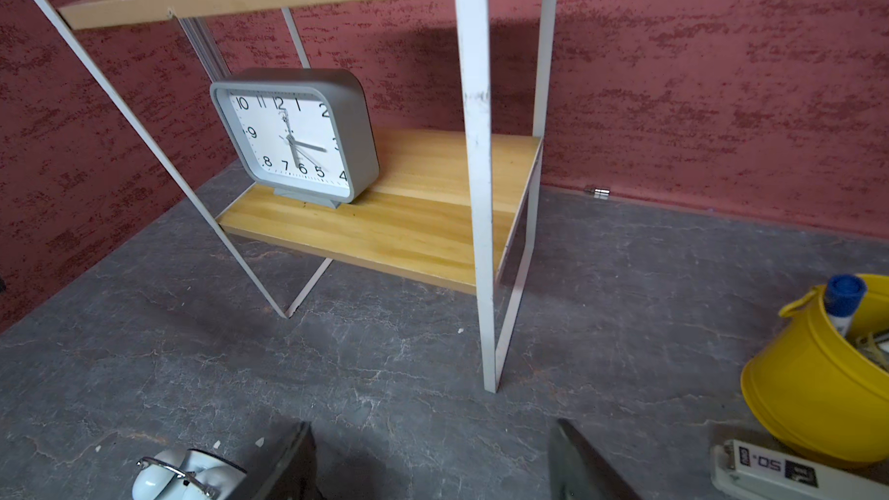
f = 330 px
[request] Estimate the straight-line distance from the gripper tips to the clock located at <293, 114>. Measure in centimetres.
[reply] About 27.6 centimetres from the clock located at <293, 114>.
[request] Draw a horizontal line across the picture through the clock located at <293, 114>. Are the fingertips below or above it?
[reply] In the picture, the fingertips are below the clock located at <293, 114>.
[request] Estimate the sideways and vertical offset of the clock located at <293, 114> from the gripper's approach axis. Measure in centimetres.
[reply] Move 11.8 centimetres to the left and 6.1 centimetres up.
